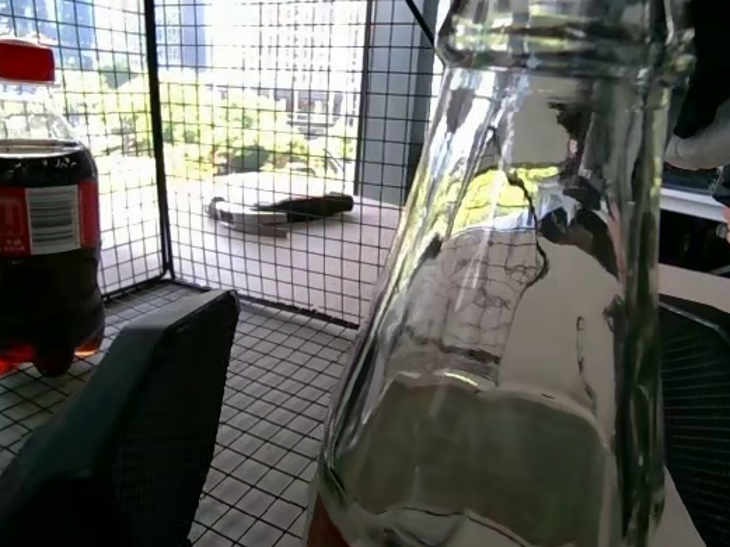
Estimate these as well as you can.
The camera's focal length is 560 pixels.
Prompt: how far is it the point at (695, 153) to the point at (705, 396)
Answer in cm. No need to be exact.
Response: 10cm

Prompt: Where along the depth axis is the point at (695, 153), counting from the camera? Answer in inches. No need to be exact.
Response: 6in

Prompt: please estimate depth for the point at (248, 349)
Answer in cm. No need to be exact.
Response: 32cm

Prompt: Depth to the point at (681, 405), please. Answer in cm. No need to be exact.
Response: 7cm

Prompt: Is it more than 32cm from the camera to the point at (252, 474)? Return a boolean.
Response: false

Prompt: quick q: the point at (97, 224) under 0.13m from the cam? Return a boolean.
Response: false

